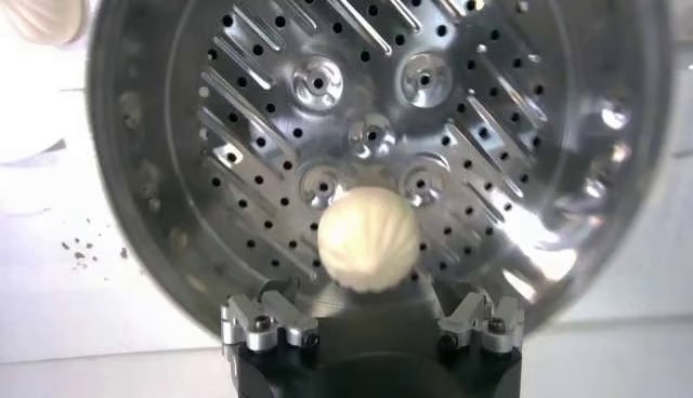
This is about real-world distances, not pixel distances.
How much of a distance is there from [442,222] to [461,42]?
0.127m

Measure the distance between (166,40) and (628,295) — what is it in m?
0.609

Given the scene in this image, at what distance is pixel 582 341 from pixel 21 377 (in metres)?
0.739

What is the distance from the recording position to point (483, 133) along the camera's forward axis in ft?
0.824

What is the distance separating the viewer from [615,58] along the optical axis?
19.8 centimetres

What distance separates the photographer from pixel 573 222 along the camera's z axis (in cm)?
23.1

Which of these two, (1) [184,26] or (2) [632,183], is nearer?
(2) [632,183]

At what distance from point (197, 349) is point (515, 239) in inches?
17.10

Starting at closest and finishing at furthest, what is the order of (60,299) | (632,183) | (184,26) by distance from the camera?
(632,183)
(184,26)
(60,299)

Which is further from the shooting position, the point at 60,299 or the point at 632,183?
the point at 60,299

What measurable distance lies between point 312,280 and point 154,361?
325mm

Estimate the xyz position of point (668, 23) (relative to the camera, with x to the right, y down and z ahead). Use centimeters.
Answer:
(14.7, -8.2, 16.4)

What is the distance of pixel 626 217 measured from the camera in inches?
7.79

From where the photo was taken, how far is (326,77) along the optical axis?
0.237 metres

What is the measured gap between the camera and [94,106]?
17.5 cm

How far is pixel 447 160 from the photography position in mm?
257

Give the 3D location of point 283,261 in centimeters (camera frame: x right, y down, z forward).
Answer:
(-5.4, 4.9, 28.5)

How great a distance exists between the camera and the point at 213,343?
1.585 ft

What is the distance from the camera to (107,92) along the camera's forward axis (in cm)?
17.9

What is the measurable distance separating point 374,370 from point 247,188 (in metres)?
0.176

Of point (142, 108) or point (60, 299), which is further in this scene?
point (60, 299)

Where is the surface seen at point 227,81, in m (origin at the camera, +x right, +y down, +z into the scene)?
(-0.082, -0.080, 0.237)

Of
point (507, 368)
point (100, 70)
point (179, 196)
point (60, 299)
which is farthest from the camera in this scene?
point (60, 299)
